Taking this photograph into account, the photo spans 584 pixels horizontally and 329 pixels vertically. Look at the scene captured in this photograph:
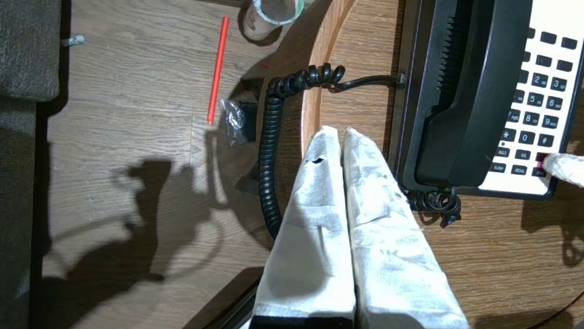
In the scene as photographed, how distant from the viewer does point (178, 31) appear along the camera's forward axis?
86.7 centimetres

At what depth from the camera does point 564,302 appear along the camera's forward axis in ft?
1.289

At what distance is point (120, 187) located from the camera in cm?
83.6

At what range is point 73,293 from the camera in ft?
2.667

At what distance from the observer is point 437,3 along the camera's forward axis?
0.898 ft

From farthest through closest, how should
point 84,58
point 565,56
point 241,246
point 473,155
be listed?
point 241,246 → point 84,58 → point 565,56 → point 473,155

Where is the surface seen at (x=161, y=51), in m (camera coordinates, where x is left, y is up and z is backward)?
(0.277, 0.238, -0.857)

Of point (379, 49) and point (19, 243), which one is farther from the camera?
point (19, 243)

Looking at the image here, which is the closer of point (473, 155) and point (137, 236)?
point (473, 155)

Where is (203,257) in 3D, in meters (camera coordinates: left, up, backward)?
(0.194, -0.204, -0.890)

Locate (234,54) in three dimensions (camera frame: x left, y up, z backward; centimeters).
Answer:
(12.9, 24.4, -90.6)

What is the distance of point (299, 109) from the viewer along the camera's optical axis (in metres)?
0.297

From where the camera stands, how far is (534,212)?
0.373m

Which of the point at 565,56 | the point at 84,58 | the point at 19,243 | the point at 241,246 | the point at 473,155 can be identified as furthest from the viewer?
the point at 241,246

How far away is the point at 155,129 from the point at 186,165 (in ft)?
0.325

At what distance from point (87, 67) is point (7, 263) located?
412 mm

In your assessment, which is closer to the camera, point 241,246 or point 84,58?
point 84,58

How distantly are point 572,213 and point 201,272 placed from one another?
2.347ft

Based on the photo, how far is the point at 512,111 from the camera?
1.005 feet

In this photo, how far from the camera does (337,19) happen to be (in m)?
0.301

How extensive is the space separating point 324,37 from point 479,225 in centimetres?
21.5

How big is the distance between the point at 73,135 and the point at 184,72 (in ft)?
0.838

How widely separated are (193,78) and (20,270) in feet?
1.563
